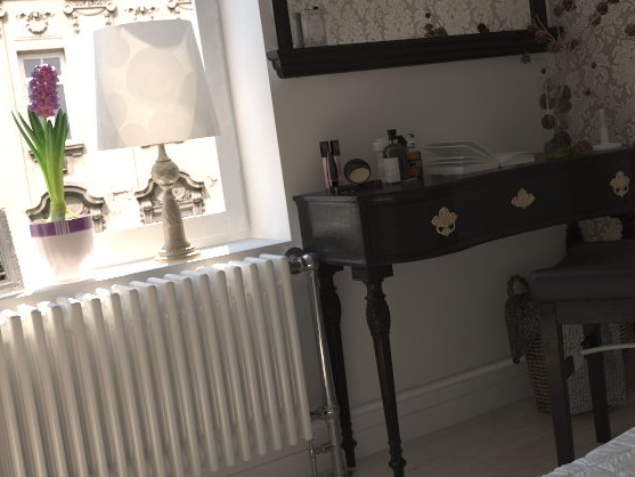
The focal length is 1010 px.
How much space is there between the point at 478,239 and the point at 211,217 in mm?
825

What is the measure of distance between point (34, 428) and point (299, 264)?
2.70 ft

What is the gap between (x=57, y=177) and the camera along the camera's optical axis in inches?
106

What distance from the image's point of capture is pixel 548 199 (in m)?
2.95

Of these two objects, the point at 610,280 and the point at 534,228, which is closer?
the point at 610,280

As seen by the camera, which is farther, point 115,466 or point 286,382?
point 286,382

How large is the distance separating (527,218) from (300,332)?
2.45 feet

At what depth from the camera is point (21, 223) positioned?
282 centimetres

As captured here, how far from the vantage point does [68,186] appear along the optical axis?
2884 mm

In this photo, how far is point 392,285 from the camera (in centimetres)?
314

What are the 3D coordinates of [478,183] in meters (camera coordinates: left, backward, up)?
(-0.45, -2.81, 0.16)

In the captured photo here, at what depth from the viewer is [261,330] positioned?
273cm

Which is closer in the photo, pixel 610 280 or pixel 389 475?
pixel 610 280

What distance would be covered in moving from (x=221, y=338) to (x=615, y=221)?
4.73 feet

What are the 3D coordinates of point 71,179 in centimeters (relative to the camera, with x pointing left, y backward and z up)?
(69, -289, 17)

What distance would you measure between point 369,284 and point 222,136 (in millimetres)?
721

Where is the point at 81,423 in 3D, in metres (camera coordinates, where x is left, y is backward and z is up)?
(0.58, -2.59, -0.46)

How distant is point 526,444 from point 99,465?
48.6 inches

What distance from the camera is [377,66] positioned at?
10.0 ft

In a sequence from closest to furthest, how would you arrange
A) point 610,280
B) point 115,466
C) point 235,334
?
point 610,280 < point 115,466 < point 235,334

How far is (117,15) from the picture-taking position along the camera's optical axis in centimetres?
293

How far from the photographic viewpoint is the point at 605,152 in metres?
3.01

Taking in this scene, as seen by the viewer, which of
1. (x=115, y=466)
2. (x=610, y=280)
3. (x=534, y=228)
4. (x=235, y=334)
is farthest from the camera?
(x=534, y=228)
